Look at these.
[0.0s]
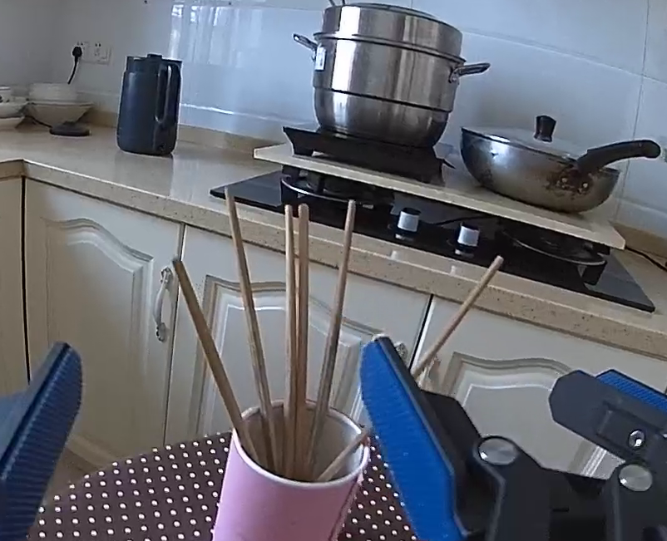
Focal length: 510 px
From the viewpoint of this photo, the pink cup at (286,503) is 9.9 inches away.
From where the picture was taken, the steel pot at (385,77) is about 32.3 inches away.
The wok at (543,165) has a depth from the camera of 29.2 inches.
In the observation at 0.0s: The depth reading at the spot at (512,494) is 2.9 inches.
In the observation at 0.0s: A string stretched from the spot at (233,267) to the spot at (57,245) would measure 15.6 inches.
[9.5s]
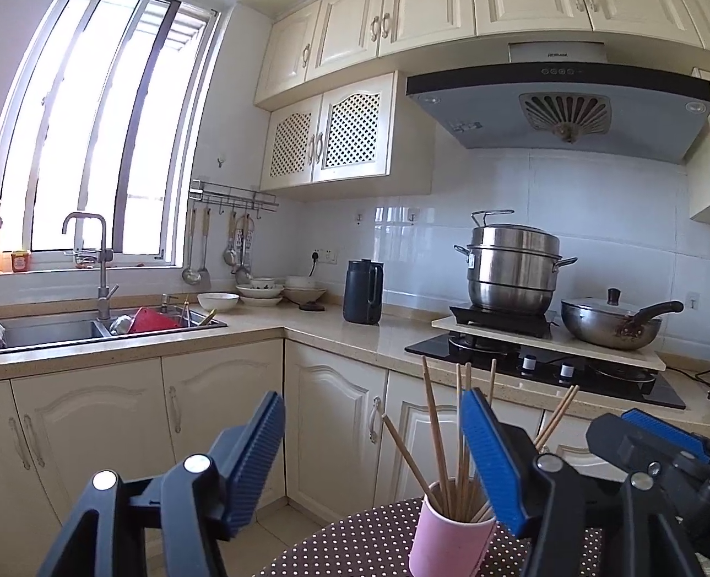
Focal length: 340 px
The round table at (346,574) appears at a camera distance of 10.3 inches.
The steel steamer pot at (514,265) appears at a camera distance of 32.4 inches.
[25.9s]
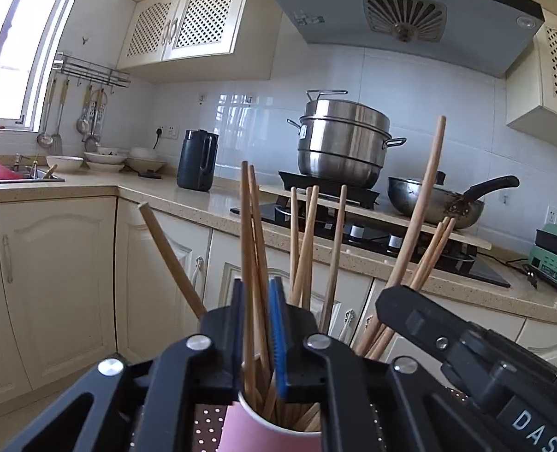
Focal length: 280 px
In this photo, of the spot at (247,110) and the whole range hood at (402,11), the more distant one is the spot at (247,110).
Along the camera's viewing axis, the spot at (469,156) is 35.6 inches out.
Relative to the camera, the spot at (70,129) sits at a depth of 40.0 inches.
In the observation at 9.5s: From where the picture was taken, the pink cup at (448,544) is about 9.2 inches away.
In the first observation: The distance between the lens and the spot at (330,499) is 10.1 inches.
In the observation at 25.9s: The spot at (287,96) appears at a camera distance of 45.9 inches.
